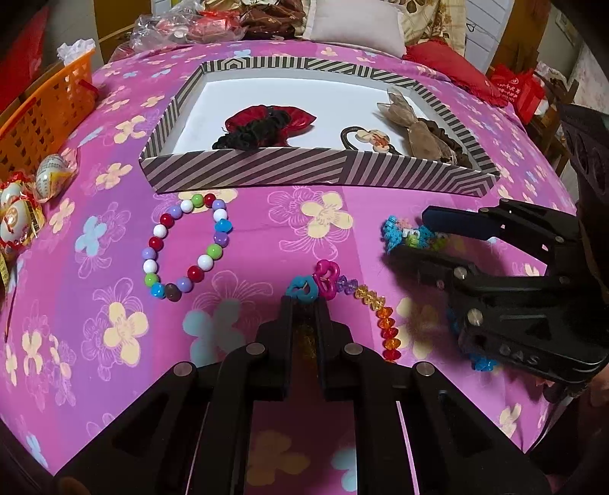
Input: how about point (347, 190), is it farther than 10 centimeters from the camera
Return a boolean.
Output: true
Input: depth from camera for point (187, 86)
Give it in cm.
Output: around 19.3 centimeters
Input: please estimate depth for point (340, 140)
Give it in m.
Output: around 0.207 meters
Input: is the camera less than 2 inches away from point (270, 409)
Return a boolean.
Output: false
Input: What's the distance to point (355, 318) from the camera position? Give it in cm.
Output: around 13.1 centimeters
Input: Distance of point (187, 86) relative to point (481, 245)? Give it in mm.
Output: around 344 millimeters
